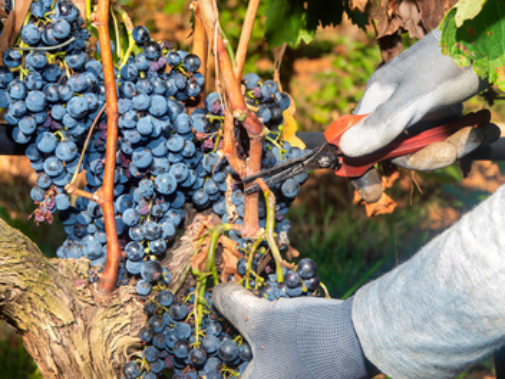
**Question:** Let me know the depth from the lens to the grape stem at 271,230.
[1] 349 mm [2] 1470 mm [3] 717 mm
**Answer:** [3] 717 mm

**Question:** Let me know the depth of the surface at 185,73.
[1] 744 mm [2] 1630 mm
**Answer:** [1] 744 mm

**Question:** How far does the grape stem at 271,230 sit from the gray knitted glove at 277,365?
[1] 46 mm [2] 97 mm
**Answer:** [2] 97 mm

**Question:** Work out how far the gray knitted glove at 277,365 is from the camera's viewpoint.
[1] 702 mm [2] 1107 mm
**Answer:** [1] 702 mm

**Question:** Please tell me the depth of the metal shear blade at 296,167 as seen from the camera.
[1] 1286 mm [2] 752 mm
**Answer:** [2] 752 mm

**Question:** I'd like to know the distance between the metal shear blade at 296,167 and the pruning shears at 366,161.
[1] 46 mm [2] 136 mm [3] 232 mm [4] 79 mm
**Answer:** [4] 79 mm

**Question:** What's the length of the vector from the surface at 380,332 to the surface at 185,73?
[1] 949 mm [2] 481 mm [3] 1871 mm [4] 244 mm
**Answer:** [4] 244 mm

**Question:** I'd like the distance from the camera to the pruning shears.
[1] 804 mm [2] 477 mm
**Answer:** [1] 804 mm

